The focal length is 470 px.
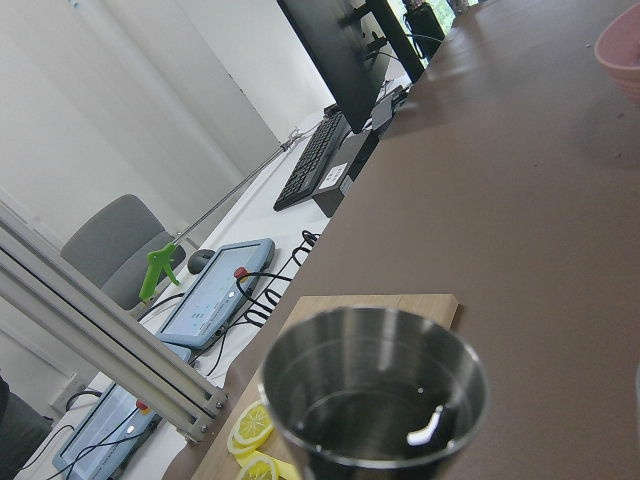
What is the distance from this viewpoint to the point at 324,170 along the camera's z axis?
4.139 feet

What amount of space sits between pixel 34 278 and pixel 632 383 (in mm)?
534

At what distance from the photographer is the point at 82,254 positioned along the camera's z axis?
82.75 inches

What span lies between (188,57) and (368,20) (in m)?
1.449

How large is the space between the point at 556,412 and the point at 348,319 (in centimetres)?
22.5

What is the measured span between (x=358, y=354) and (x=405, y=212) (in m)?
0.471

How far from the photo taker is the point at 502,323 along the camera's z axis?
452 millimetres

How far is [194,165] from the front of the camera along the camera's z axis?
266.8 centimetres

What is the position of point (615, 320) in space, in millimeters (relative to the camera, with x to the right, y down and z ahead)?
(247, 65, 388)

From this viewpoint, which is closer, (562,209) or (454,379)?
(454,379)

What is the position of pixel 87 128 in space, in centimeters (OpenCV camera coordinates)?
(-120.5, -59.1, 240.4)

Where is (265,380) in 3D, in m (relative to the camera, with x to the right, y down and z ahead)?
(-0.026, 0.065, 0.220)

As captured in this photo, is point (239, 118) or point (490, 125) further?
point (239, 118)

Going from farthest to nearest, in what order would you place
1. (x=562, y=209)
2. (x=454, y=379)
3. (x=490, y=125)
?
(x=490, y=125) → (x=562, y=209) → (x=454, y=379)

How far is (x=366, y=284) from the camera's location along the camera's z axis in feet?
2.035

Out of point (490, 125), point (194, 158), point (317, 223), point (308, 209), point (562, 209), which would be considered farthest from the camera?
point (194, 158)

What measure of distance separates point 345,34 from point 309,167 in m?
0.377

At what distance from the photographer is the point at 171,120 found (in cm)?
252.7

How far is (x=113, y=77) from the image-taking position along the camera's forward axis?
247.1 centimetres

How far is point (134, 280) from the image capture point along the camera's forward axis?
2177 millimetres

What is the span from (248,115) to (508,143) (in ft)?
6.314

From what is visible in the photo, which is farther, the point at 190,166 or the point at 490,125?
the point at 190,166

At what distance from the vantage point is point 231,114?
2436mm
